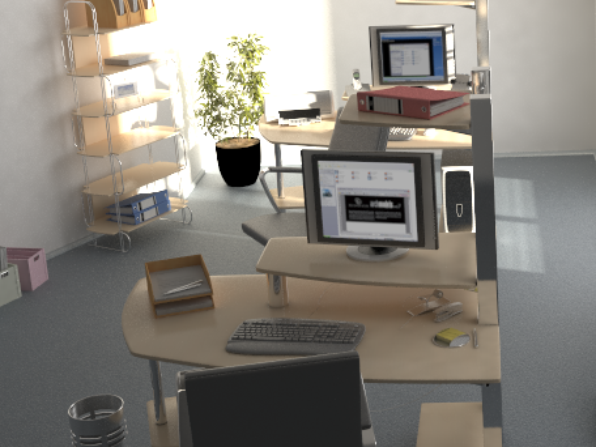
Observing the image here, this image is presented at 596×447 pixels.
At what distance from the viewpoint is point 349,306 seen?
4.42 m

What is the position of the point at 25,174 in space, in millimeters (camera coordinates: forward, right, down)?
(7173, -1632, -303)

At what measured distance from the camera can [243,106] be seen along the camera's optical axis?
8.26 m

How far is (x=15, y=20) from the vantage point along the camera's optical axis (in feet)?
22.7

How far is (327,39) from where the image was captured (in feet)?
28.3

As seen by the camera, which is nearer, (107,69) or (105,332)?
(105,332)

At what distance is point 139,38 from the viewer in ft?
25.5

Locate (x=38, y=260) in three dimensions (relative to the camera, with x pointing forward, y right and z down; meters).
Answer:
(6.95, -1.50, 0.21)

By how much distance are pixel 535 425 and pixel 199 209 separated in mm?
3710

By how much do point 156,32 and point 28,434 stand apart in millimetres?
3440

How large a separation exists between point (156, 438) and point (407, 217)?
4.17 ft

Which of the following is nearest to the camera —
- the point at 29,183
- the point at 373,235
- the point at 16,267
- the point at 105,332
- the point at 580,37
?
the point at 373,235

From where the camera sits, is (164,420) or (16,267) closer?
(164,420)

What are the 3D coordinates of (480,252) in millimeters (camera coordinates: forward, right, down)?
(4065, 641, 105)

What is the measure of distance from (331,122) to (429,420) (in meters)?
2.79

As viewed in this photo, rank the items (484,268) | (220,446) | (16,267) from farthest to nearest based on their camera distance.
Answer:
(16,267)
(484,268)
(220,446)

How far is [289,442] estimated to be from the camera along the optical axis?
3.44 metres

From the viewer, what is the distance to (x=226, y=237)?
750cm

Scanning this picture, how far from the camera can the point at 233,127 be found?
29.4 ft

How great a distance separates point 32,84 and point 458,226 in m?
2.70

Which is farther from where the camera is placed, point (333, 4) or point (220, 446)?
point (333, 4)

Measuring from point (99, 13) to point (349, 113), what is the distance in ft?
11.0

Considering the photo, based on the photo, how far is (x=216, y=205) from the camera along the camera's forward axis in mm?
8136
